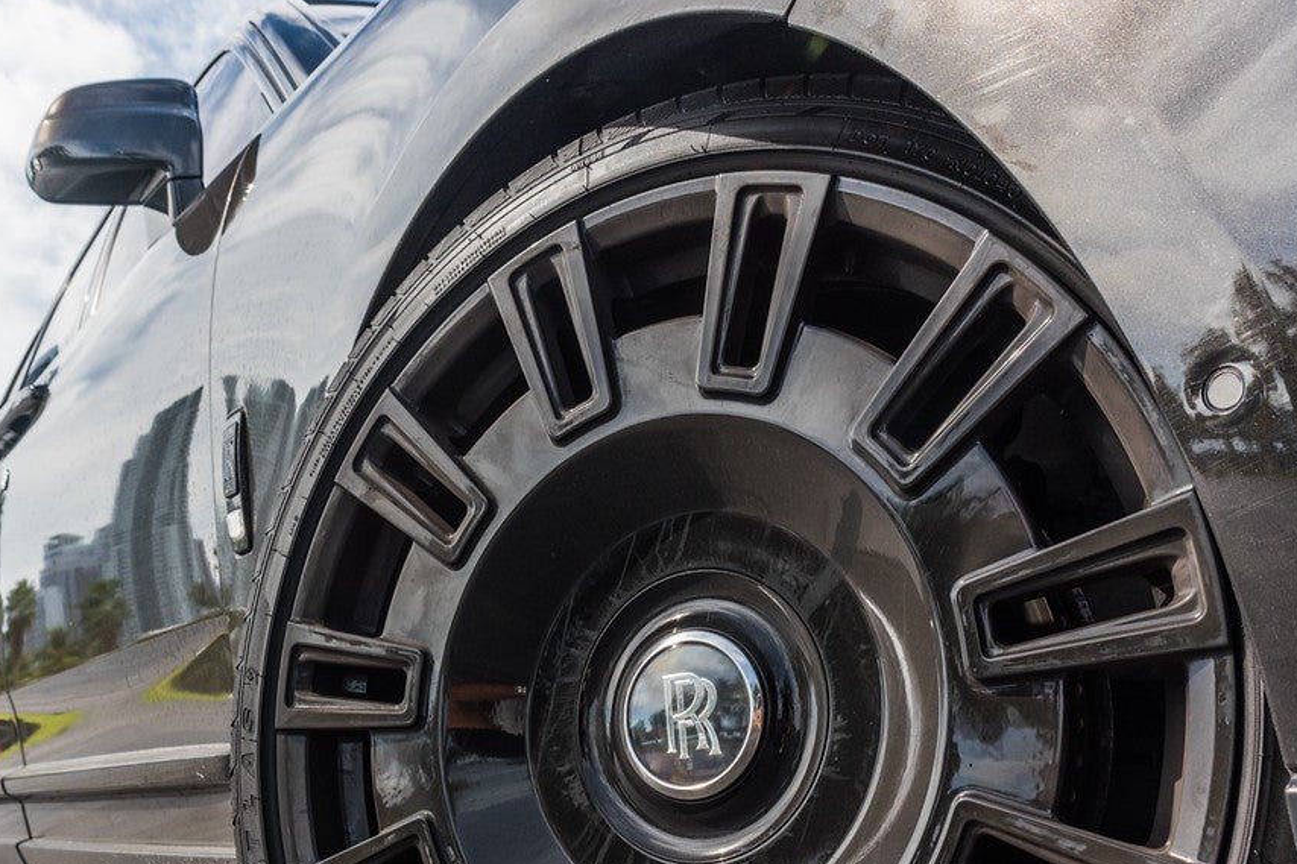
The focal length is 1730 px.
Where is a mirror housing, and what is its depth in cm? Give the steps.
Pixel: (119, 145)
Opposite edges: (29, 161), (202, 131)
Size in the image = √((202 - 29)² + (161 - 131)²) = 176 px
True size ≈ 26.9 cm
Distance from the camera = focal length × true size / size in the image = 1730 × 26.9 / 176 = 264.4 cm
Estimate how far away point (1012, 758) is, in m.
1.512
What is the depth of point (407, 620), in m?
1.832
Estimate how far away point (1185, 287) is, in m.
1.384
